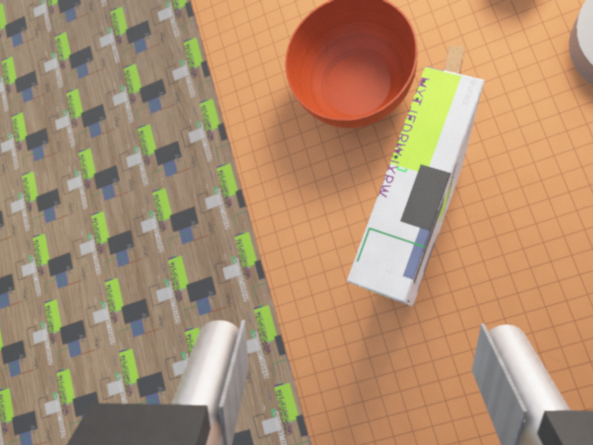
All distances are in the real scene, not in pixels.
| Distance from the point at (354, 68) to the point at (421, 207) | 10.0 in |
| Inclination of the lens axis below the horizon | 71 degrees |
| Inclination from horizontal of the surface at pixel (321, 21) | 80 degrees |
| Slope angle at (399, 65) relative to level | 46 degrees |
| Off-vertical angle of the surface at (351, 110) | 88 degrees |
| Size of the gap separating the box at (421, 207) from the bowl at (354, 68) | 1.7 in |
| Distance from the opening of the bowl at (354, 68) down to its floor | 2.1 in |
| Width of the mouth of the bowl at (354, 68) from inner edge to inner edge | 4.5 in |
